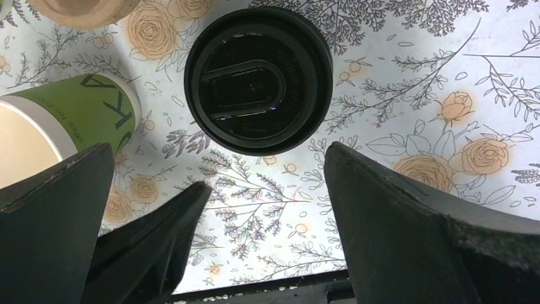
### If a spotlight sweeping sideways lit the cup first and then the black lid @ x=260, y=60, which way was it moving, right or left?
right

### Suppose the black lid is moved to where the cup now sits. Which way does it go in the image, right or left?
left

